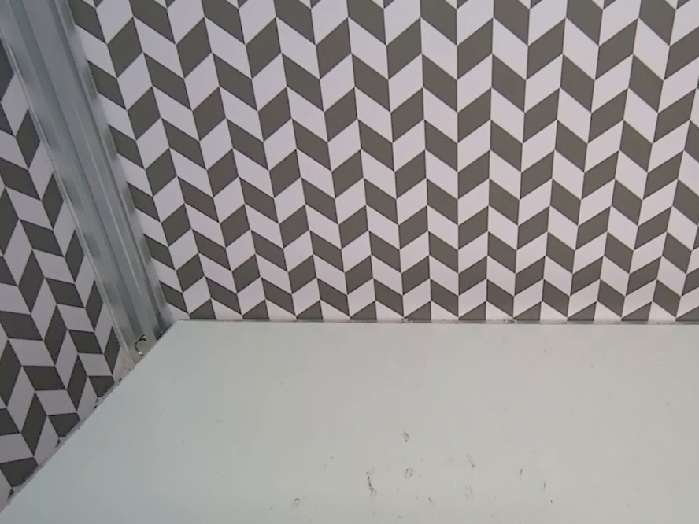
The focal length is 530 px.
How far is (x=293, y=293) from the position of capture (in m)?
0.494

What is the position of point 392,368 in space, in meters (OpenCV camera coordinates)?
(0.035, 0.078, 0.397)

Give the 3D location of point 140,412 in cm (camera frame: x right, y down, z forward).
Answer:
(-14.1, 10.1, 38.4)

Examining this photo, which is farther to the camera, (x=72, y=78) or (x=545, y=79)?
(x=72, y=78)

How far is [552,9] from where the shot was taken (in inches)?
15.00

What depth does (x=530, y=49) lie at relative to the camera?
39.1cm

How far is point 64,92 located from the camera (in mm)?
437

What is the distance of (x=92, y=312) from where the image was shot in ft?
1.546

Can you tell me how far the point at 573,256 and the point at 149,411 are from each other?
34.9 centimetres

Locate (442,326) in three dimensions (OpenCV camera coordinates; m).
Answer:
(0.082, 0.053, 0.441)

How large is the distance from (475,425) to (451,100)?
0.748 feet

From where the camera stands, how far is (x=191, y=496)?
300 mm

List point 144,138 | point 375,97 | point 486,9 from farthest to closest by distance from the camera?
point 144,138, point 375,97, point 486,9

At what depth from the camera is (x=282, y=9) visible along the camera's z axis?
415 millimetres

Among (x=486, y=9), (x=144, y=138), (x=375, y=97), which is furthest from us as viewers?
(x=144, y=138)

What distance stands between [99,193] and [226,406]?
0.626 ft

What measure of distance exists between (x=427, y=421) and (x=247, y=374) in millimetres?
149

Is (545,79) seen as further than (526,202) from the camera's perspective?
No

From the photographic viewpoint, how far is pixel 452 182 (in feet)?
1.423

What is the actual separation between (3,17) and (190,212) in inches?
6.08

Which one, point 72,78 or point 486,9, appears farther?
point 72,78

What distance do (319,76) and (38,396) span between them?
296 millimetres

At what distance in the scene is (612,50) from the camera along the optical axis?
38.1cm
